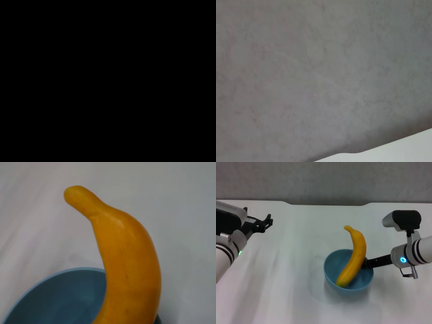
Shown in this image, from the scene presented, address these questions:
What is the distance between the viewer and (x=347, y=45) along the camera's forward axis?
45.0 centimetres

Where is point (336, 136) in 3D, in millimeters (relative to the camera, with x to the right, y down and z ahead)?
(36, 134, 504)

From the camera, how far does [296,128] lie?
0.481 m

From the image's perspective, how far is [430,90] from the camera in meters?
0.510

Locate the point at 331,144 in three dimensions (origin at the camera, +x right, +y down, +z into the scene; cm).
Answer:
(2.4, 15.4, 50.7)

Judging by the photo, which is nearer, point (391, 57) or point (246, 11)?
point (246, 11)

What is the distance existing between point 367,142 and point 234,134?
0.316 meters

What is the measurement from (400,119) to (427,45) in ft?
0.626

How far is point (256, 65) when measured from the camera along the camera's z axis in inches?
17.00

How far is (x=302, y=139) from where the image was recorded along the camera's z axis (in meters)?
0.490

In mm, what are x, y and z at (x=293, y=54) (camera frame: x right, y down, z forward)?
(-61, -58, 439)

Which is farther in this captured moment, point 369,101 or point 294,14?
point 369,101

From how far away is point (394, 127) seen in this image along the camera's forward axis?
523 millimetres

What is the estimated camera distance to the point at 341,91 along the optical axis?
47.5cm

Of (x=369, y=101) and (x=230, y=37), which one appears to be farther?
(x=369, y=101)

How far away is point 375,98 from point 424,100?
0.129 m

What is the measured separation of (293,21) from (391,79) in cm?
25.8

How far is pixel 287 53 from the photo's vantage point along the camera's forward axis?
436mm

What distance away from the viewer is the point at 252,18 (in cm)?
40.9

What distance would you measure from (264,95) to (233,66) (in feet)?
0.283

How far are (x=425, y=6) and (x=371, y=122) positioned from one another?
290 millimetres
